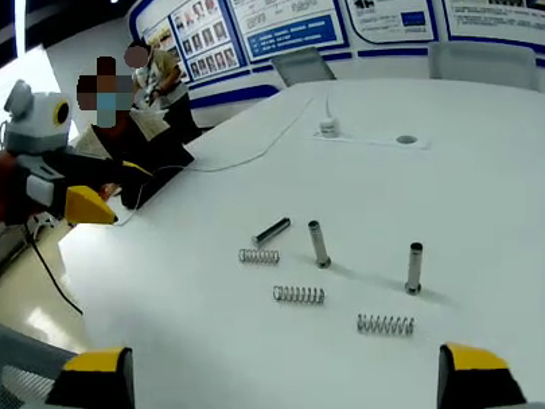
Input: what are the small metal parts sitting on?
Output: they're on a smooth white table.
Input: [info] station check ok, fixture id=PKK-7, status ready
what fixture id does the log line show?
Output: PKK-7
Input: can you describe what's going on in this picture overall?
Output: a few metal pins and coil springs are laid out on a white table, with black and yellow gripper parts showing at the bottom edge. a robot arm reaches in from the left, and there are people in the background. posters and boards with blue borders cover the wall at the back.
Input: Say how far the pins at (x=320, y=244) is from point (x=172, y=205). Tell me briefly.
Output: Straight-line distance, the pins at (x=320, y=244) to point (x=172, y=205): 37.4 cm.
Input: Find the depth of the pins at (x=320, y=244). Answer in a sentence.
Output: From where the picture was taken, the pins at (x=320, y=244) are about 29.1 cm away.
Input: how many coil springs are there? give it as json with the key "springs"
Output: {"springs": 3}
